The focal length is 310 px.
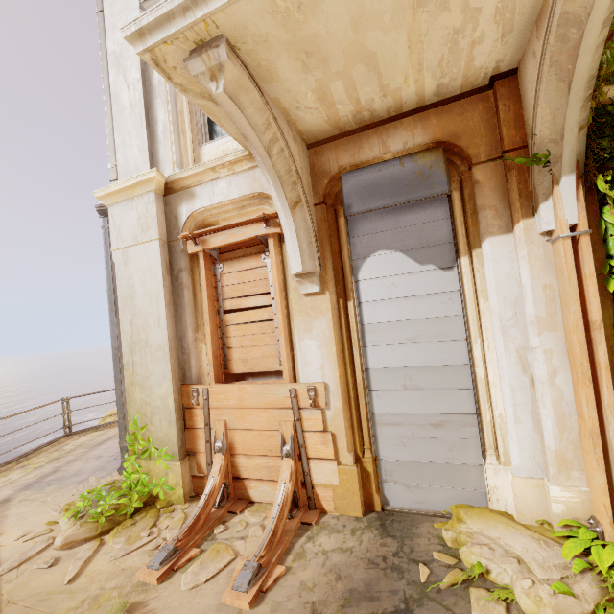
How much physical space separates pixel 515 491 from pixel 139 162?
6.47 metres

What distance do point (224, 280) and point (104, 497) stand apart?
3542 mm

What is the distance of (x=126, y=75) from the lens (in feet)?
16.1

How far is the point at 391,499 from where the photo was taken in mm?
3723

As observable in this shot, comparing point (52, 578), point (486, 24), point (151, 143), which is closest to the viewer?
point (486, 24)

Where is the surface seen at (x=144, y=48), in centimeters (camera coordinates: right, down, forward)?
(-124, -198, 235)

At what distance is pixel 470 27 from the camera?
8.13 ft

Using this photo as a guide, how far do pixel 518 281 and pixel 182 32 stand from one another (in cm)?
361

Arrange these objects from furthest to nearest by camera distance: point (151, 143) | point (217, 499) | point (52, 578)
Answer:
point (151, 143) > point (217, 499) > point (52, 578)

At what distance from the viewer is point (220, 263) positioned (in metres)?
4.63

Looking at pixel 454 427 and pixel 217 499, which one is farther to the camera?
pixel 217 499

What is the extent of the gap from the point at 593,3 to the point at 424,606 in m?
4.44

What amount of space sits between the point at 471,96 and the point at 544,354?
274 cm

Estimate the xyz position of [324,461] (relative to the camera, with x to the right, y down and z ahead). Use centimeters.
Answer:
(22, 191, 378)

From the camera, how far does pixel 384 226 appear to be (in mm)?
3756

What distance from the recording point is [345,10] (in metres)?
2.22

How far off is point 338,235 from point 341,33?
2.01m

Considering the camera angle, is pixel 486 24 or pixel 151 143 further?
pixel 151 143

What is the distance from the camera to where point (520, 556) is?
2627 mm

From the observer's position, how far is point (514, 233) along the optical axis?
3.06 metres

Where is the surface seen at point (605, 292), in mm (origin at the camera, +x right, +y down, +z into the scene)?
(2679, -133, 2752)

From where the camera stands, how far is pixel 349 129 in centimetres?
367

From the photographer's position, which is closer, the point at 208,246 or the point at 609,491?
the point at 609,491
